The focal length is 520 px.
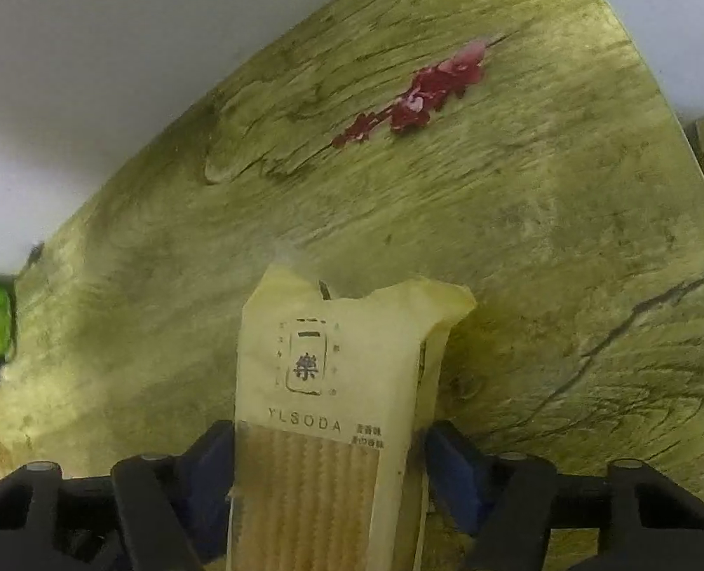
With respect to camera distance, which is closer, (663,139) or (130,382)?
(663,139)

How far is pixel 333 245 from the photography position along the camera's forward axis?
202 mm

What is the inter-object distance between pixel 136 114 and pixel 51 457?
25.0cm

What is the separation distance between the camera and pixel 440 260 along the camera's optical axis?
175mm

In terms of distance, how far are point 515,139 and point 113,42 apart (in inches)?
7.13

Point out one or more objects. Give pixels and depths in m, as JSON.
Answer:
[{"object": "red flaky stain", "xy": [422, 95], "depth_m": 0.187}]

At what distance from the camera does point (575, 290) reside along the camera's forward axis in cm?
14.8

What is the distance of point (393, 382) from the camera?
0.396 feet

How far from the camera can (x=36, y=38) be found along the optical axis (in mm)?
188

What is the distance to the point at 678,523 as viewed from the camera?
2.64 inches

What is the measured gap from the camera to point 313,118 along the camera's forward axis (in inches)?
8.53

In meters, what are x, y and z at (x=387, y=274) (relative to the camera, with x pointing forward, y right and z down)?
(0.186, 0.013, -0.004)

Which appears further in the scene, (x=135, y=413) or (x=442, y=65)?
(x=135, y=413)

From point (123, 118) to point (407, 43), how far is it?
0.529 ft

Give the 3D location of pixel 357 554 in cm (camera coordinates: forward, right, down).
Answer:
(11.6, 0.2, 6.5)

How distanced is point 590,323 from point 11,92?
27.2 cm

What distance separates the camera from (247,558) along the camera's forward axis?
0.415ft

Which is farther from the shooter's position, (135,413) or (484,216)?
(135,413)
